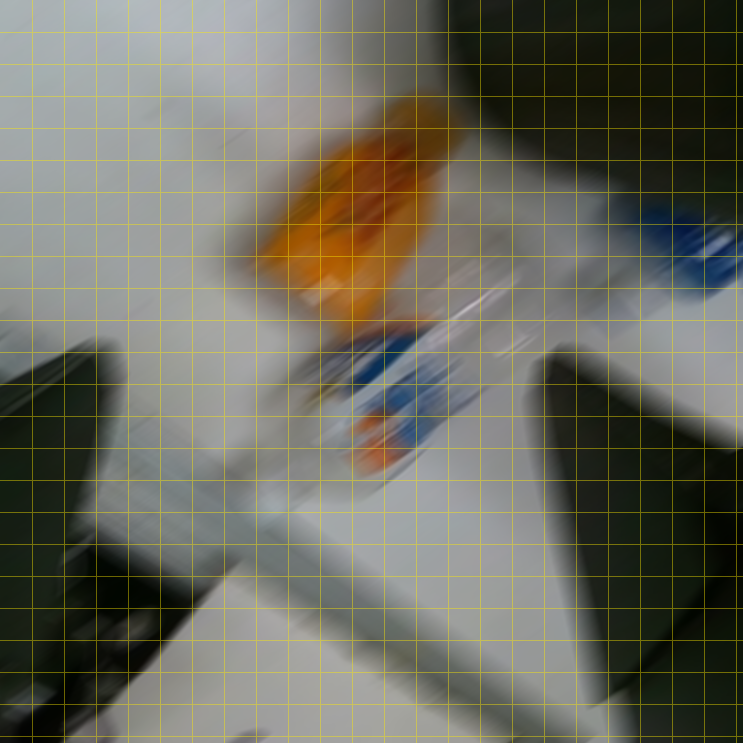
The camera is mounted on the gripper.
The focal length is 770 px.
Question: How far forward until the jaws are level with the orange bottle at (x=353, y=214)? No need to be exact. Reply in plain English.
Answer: Still 17 centimetres.

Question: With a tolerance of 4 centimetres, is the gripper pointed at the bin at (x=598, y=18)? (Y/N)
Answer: N

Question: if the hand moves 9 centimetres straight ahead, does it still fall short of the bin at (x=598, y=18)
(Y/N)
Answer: Y

